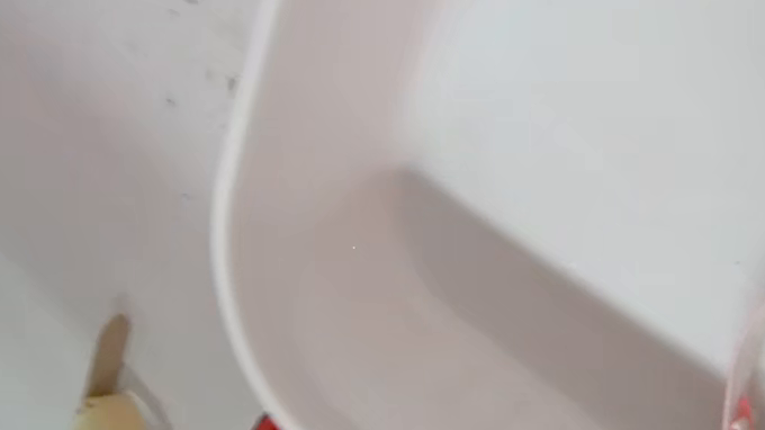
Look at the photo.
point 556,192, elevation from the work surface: 0.0 centimeters
